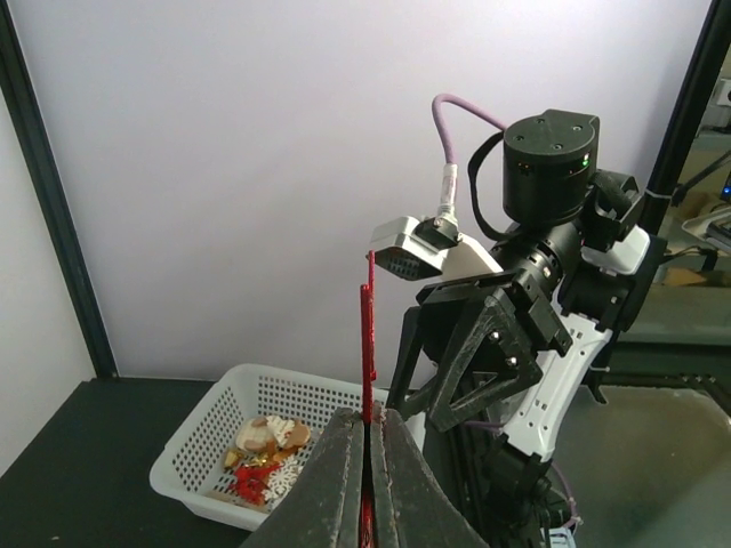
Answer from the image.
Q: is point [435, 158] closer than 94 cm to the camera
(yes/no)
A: yes
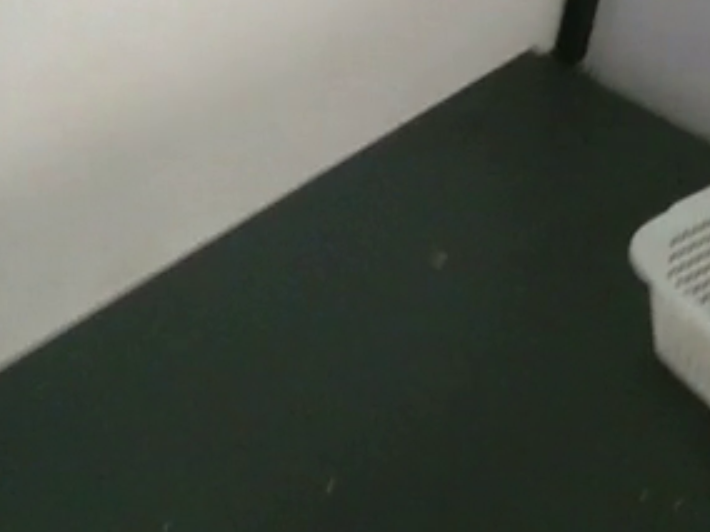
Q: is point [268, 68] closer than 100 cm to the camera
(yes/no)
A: yes
